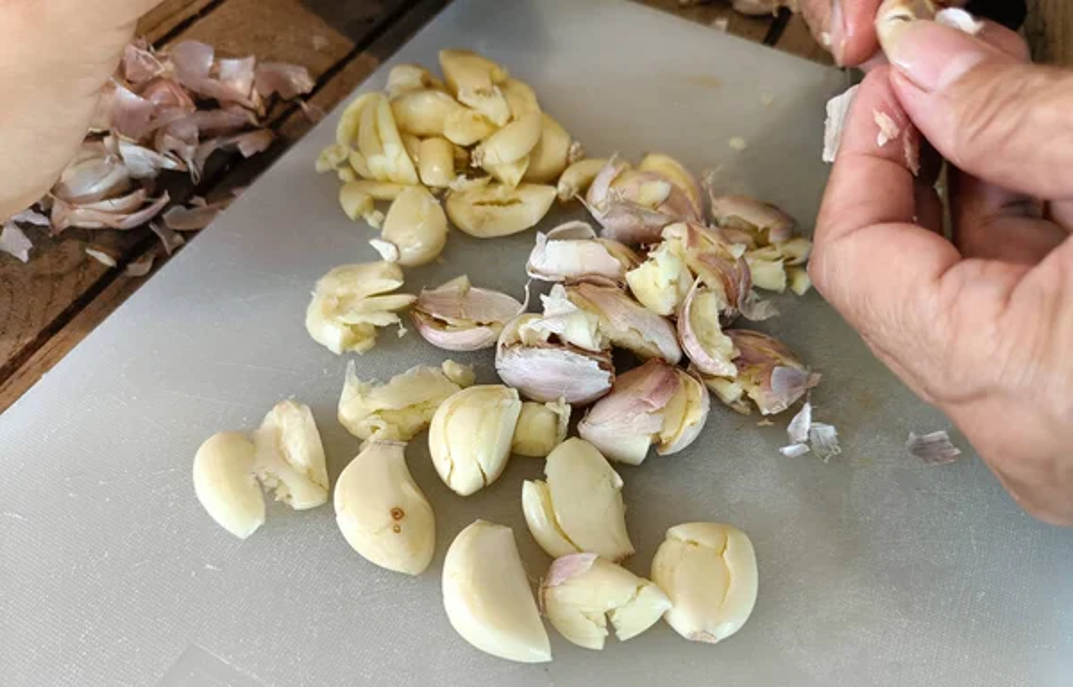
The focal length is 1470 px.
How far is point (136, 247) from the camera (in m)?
0.345
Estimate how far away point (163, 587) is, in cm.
29.1
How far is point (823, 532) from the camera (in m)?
0.302
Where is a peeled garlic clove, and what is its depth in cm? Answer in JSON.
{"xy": [492, 594], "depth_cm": 28.1}
